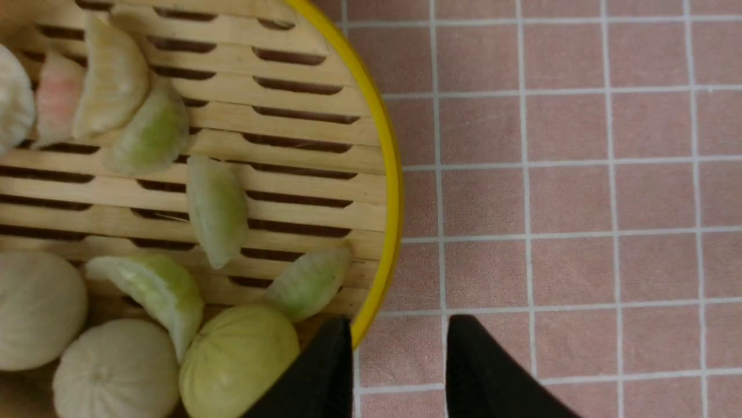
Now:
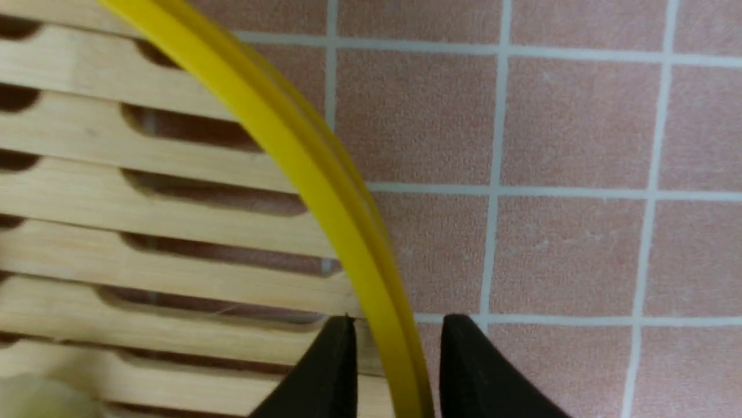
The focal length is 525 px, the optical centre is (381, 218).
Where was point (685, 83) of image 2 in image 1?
[531, 32]
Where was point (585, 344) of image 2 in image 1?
[497, 180]
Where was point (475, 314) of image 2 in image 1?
[433, 165]
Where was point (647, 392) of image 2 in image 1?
[539, 208]
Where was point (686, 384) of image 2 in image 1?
[561, 202]
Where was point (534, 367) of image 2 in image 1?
[470, 195]
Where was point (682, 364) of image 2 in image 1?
[556, 190]
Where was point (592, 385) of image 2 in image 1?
[505, 204]
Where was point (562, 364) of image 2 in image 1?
[485, 192]
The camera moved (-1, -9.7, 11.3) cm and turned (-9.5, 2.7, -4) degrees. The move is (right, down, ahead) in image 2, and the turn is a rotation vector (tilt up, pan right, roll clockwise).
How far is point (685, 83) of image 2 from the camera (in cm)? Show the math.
In image 1: (531, 32)
Lens distortion: small
Without the rotation = (531, 32) rotated by (9.5, -2.7, 4) degrees = (531, -59)
Parallax in x = 531 − 685 = -154 px
Pixels from centre = 531 − 381 = 150 px
Depth = (focal length × move right − pixels from centre × move ahead) ÷ parallax = (525 × (-1) − 150 × 11.3) ÷ (-154) = (-525 − 1695) ÷ (-154) = -2220 ÷ (-154) = 14.4 cm
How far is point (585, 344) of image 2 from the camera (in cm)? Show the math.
In image 1: (497, 180)
Lens distortion: small
Without the rotation = (497, 180) rotated by (9.5, -2.7, 4) degrees = (479, 99)
Parallax in y = 99 − 344 = -245 px
Pixels from centre = 99 − 218 = -119 px
Depth = (focal length × move down − pixels from centre × move ahead) ÷ parallax = (525 × (-9.7) − (-119) × 11.3) ÷ (-245) = (-5092.5 − (-1344.7)) ÷ (-245) = -3747.8 ÷ (-245) = 15.3 cm
